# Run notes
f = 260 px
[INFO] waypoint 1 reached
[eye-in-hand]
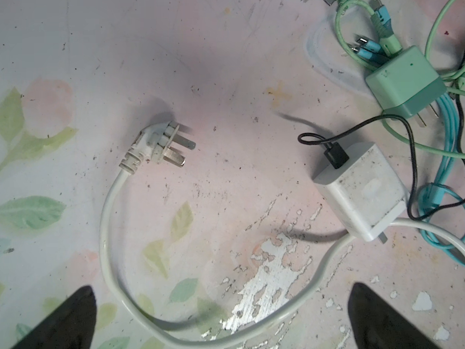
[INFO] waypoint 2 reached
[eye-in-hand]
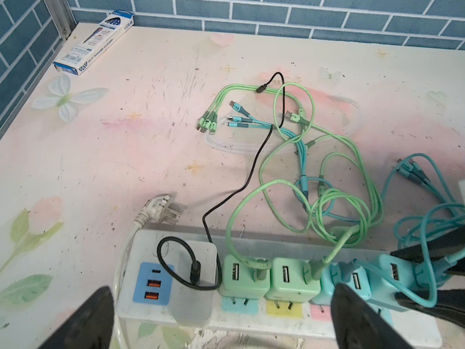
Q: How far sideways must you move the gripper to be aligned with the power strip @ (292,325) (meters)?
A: 0.063 metres right.
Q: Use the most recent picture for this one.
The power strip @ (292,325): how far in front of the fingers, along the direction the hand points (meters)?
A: 0.069 metres.
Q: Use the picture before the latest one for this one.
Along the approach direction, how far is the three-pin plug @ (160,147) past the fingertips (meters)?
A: 0.127 metres.
